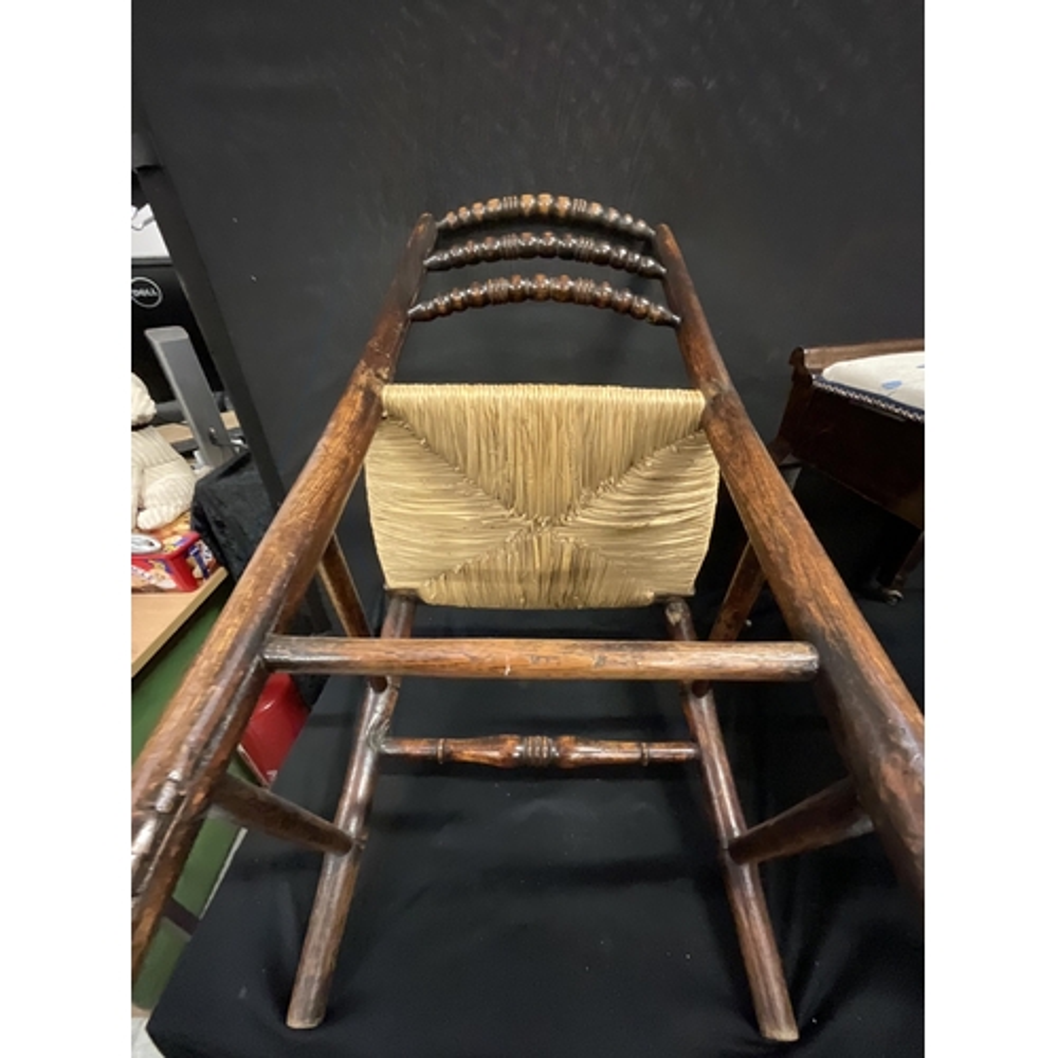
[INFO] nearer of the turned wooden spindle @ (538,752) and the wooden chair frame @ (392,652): The wooden chair frame
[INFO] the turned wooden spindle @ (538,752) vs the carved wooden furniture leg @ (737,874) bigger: The carved wooden furniture leg
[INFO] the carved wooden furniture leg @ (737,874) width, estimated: 34 millimeters
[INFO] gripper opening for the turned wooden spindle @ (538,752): 31 millimeters
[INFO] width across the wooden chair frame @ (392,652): 444 millimeters
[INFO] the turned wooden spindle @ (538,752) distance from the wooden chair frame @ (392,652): 320 millimeters
